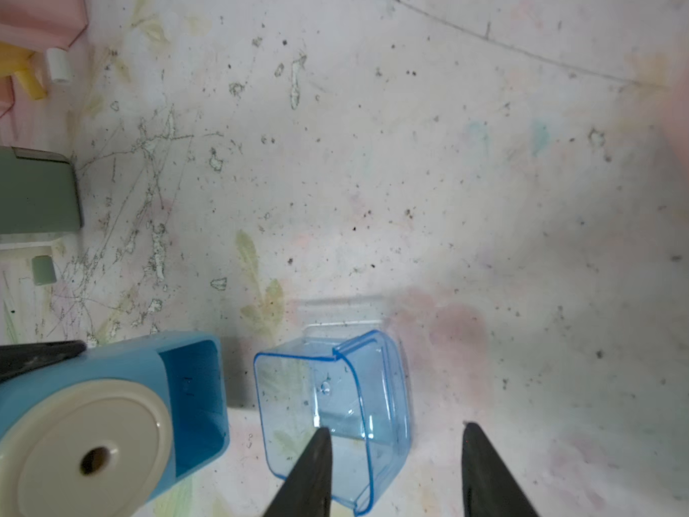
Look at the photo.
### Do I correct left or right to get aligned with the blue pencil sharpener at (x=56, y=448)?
I'm going with left.

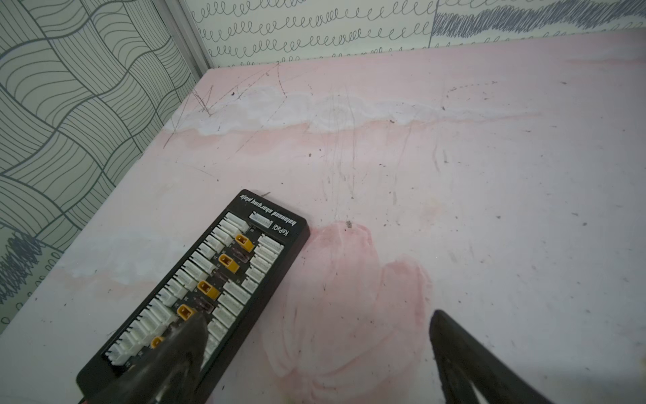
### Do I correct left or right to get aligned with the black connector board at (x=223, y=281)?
I'm going with left.

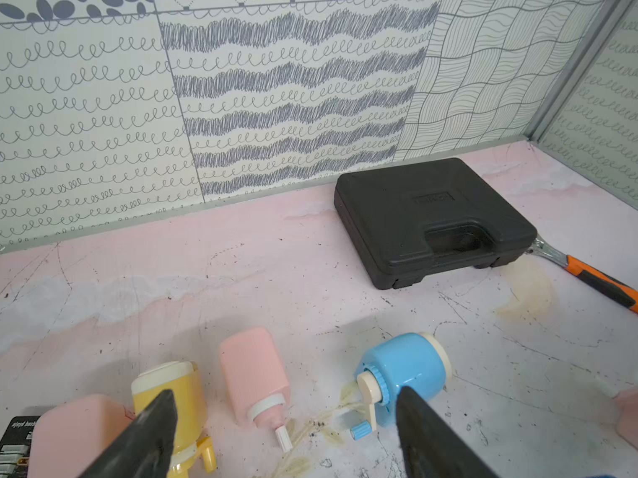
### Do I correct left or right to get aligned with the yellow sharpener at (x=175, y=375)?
I'm going with left.

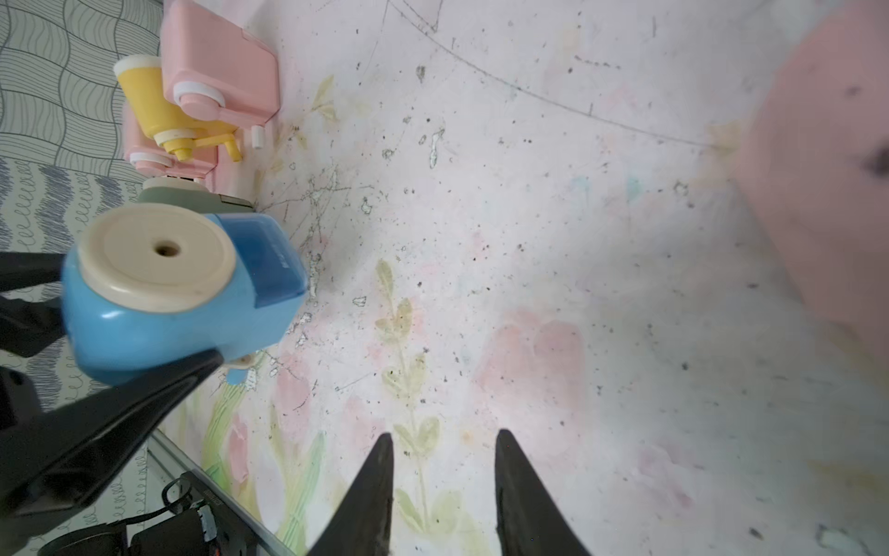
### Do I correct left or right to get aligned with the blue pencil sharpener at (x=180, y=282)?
I'm going with left.

